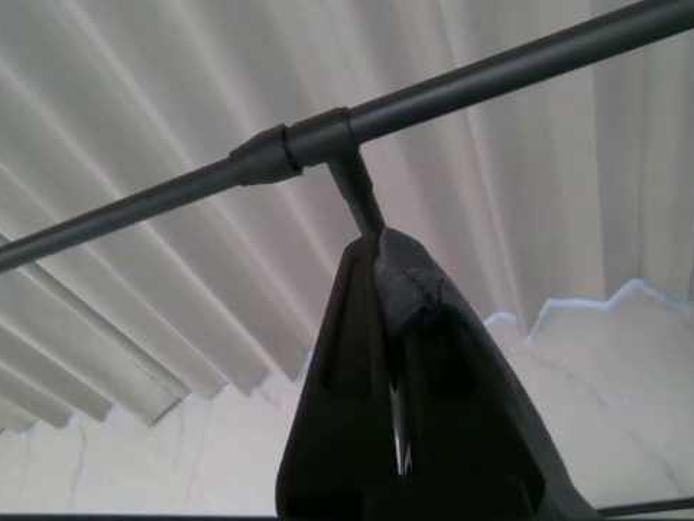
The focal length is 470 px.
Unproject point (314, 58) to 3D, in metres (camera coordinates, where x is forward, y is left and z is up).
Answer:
(0.911, 0.064, 0.392)

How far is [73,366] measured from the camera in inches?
59.20

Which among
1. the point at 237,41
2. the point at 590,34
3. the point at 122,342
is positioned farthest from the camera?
the point at 122,342

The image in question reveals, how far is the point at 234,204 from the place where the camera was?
1165 mm

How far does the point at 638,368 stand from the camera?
1.231 meters

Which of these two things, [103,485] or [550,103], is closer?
[550,103]

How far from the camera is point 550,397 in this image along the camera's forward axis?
50.03 inches

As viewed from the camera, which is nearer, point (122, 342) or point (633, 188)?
point (633, 188)

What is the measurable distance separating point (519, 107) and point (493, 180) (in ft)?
0.548

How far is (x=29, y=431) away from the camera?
1.932 meters

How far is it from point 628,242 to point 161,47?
1.214 meters

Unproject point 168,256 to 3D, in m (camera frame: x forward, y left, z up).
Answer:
(1.288, 0.495, 0.009)

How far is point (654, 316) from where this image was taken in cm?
130.1

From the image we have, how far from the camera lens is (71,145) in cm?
102.2

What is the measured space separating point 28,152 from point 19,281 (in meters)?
0.469

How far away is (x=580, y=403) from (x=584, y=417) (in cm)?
4.0

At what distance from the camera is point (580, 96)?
949mm

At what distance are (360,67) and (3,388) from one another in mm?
1768

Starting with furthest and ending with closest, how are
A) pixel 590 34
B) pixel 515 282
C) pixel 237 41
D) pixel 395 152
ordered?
pixel 515 282 > pixel 395 152 > pixel 237 41 > pixel 590 34

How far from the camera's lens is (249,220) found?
1.203 m

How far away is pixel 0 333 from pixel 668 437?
76.06 inches

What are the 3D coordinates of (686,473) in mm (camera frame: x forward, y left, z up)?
(1044, -757, -477)

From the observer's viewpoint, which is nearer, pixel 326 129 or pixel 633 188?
pixel 326 129
